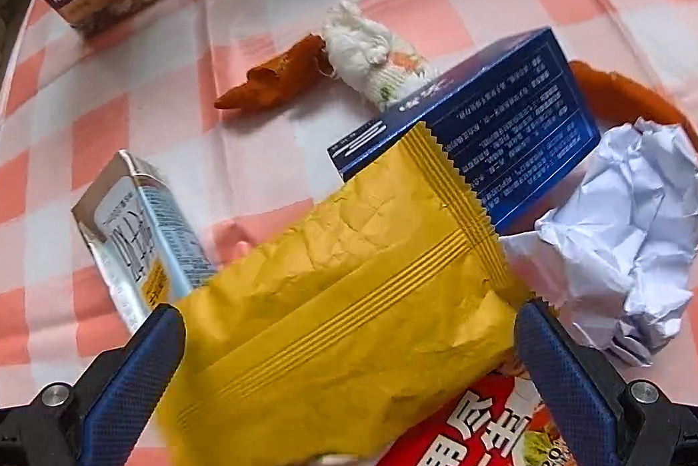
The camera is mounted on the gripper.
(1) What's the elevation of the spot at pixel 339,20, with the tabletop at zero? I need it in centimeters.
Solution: 2.4 centimeters
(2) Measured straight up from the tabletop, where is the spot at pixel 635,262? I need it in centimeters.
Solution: 5.2 centimeters
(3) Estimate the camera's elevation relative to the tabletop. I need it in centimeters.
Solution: 18.7 centimeters
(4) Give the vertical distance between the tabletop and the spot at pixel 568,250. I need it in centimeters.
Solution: 6.6 centimeters
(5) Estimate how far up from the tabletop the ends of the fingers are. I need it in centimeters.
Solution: 5.4 centimeters
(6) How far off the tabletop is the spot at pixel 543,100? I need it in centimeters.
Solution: 4.9 centimeters
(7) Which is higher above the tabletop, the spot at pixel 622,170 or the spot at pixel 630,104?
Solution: The spot at pixel 622,170
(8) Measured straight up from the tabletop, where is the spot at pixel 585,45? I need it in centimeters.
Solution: 0.0 centimeters
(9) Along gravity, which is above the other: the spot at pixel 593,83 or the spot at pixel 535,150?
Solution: The spot at pixel 535,150
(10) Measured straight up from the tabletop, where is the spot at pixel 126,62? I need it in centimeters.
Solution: 0.0 centimeters
